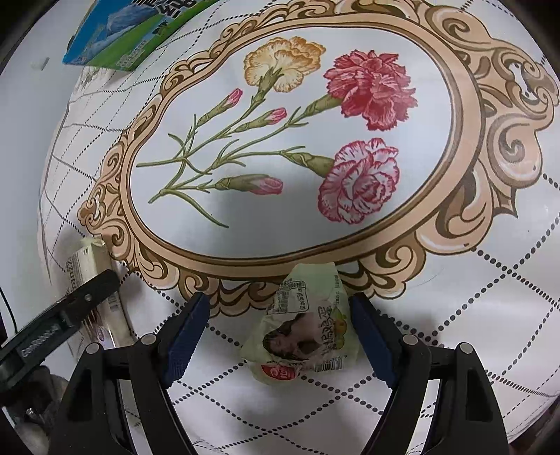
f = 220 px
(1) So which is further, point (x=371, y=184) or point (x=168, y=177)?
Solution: point (x=168, y=177)
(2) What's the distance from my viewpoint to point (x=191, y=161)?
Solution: approximately 120 millimeters
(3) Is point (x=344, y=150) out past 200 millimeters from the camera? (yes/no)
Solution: no
